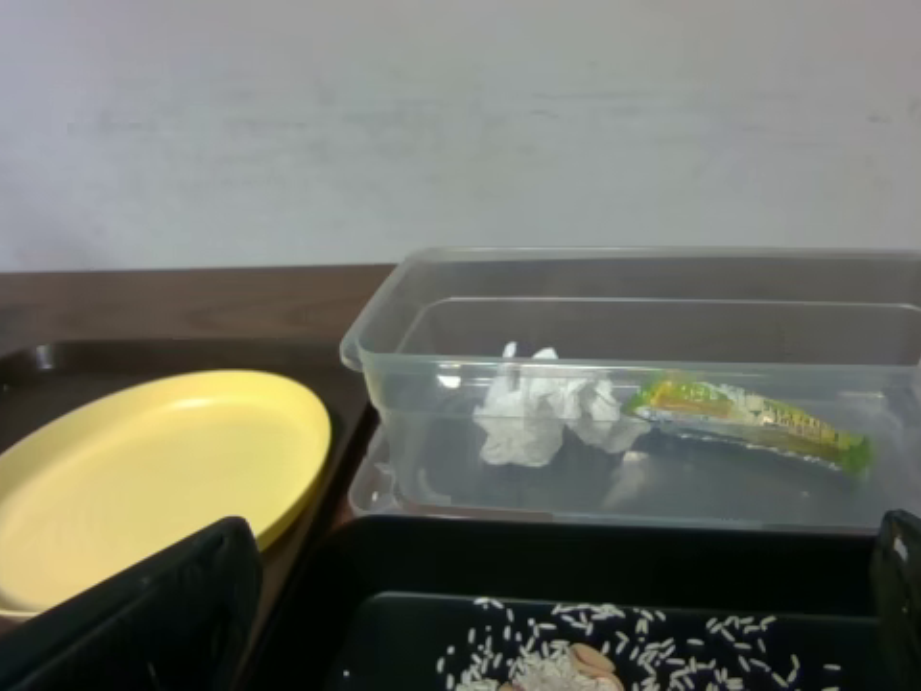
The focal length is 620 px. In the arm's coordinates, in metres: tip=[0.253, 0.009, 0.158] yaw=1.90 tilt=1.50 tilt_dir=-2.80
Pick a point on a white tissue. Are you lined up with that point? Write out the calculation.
White tissue: at (534, 404)
Going straight down, the gripper lands: below the image
Offset right in the image ~ -0.015 m
Offset up in the image ~ 0.170 m
Image right, in the arm's axes = (cos(yaw), sin(yaw)) = (cos(1.90), sin(1.90)) = (-0.323, 0.946)
Image up, in the arm's axes = (-sin(yaw), cos(yaw)) = (-0.946, -0.323)
Move = offset right * image right + offset up * image up = -0.015 * (-0.323, 0.946) + 0.170 * (-0.946, -0.323) = (-0.156, -0.069) m
Target = tip + move = (0.253, 0.009) + (-0.156, -0.069) = (0.097, -0.060) m
Length of the move = sqrt((-0.156)**2 + (-0.069)**2) = 0.171 m
Lined up (within 0.02 m)? 0.171 >= 0.02, so no
